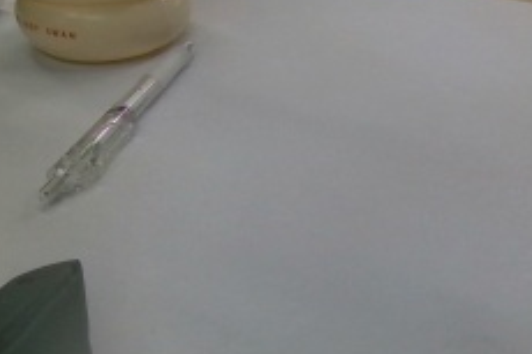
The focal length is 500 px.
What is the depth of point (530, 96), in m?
0.257
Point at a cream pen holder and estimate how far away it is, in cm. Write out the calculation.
Position in the image: (95, 15)
Edges: (17, 16), (188, 16)
Span in the image = 188 − 17 = 171 px
Physical span ≈ 9.3 cm
Distance = focal length × physical span / span in the image = 500 × 9.3 / 171 = 27.2 cm
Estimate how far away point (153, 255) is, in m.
0.177
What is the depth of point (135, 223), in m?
0.190
